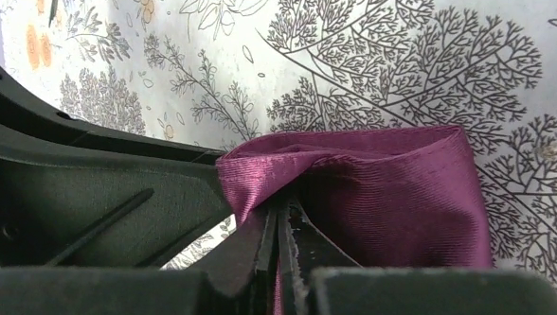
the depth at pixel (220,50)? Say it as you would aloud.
one hundred seventy-five millimetres
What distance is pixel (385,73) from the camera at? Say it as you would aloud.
one hundred twenty millimetres
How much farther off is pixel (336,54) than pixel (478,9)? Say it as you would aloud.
thirty-three millimetres
